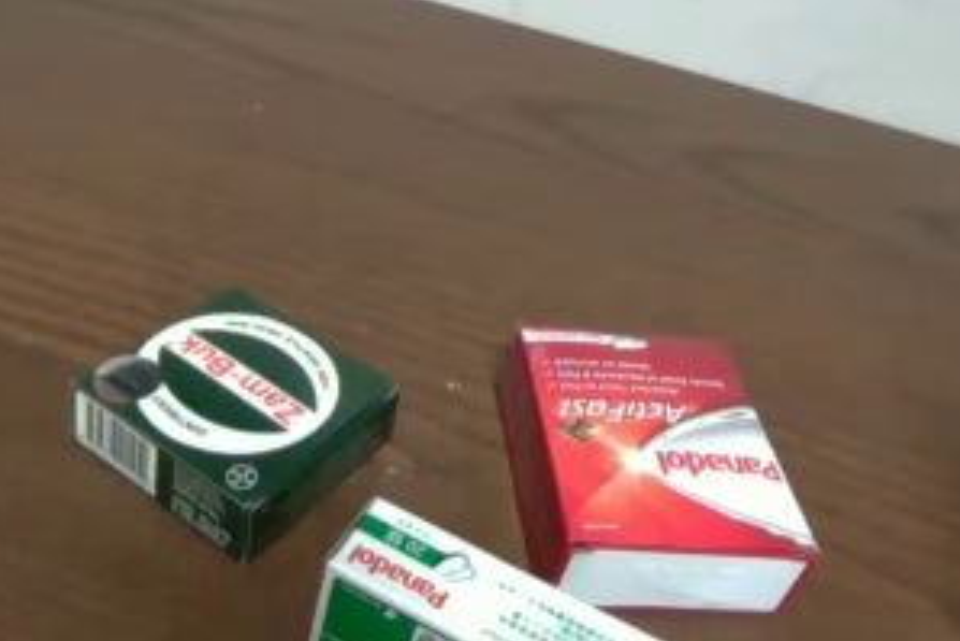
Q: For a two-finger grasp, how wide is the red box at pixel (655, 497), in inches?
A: My estimate is 3.0 inches.
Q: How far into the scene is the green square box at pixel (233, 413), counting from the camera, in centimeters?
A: It's 28.0 centimeters away.
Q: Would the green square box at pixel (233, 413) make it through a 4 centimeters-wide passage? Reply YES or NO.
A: NO
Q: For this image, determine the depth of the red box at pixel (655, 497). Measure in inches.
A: I'd estimate 11.1 inches.
